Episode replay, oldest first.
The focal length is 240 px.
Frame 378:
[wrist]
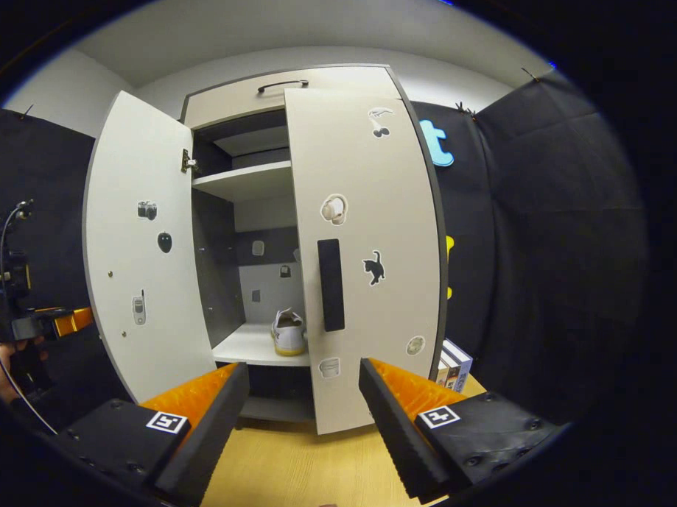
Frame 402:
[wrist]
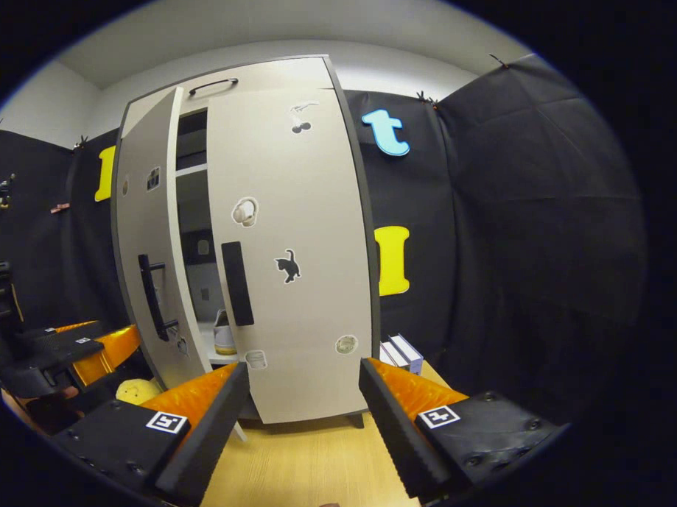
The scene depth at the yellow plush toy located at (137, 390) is 0.442 m.
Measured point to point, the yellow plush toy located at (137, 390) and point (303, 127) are 1.005 m apart.
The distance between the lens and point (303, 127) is 0.367 m.
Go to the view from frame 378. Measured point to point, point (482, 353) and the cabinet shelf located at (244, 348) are 1.141 m apart.
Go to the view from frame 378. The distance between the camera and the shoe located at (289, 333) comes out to 0.465 m.
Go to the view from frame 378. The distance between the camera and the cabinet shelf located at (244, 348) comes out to 0.487 m.
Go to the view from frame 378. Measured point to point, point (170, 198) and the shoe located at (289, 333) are 0.391 m apart.
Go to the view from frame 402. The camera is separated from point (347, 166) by 0.391 m.
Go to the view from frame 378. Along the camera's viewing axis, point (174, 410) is 0.061 m out.
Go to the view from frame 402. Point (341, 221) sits 0.394 m from the camera.
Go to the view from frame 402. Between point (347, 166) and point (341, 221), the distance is 0.114 m.
